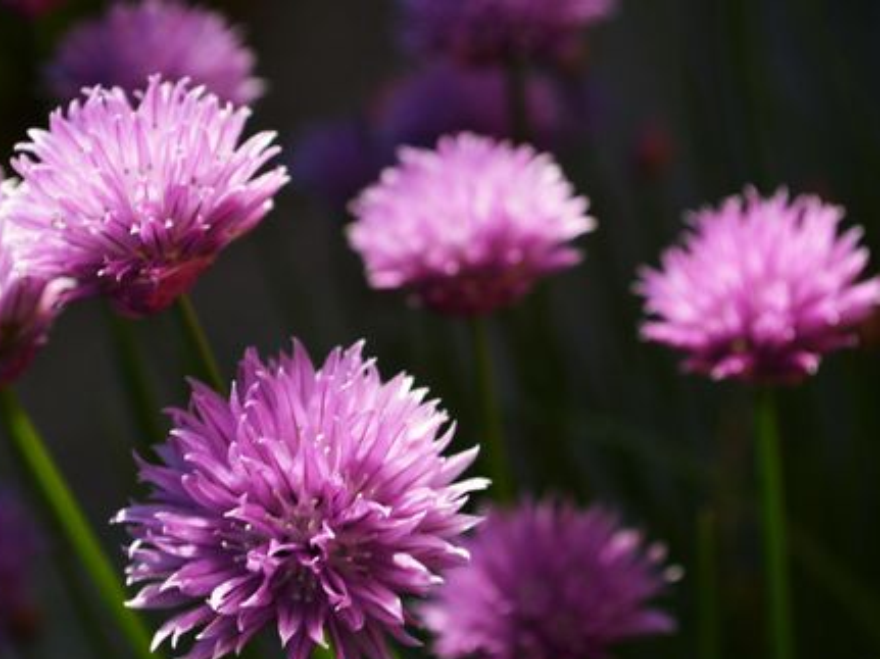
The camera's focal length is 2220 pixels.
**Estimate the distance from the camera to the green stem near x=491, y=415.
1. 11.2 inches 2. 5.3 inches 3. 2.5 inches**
1

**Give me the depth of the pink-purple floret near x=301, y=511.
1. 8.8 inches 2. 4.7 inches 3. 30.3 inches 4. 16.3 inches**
1

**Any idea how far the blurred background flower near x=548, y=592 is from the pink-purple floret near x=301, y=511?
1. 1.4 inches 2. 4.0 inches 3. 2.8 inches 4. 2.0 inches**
3

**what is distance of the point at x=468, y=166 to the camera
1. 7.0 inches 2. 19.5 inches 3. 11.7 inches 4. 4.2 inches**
3

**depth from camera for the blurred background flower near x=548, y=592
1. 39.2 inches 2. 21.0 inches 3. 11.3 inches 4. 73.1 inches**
3

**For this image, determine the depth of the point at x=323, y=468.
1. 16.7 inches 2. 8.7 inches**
2

